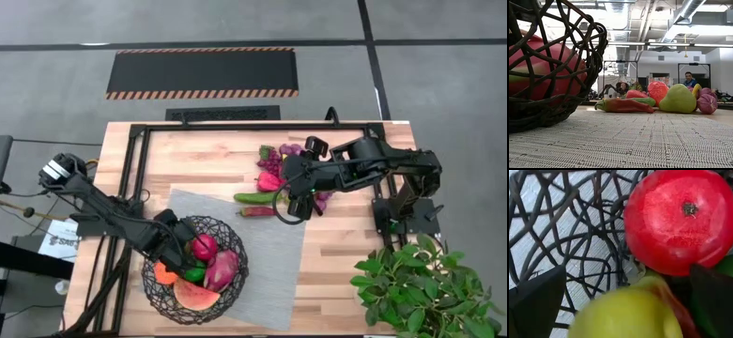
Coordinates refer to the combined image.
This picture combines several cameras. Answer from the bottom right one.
Query: which direction should the robot hand go, and how much, to face the red apple located at column 681, row 219 straight on
[mm] Return JSON. Positive means right and down.
Result: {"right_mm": 31, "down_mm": -33}
Query: Let me know the depth of the red apple located at column 681, row 219. [mm] Return JSON.
Result: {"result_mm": 103}
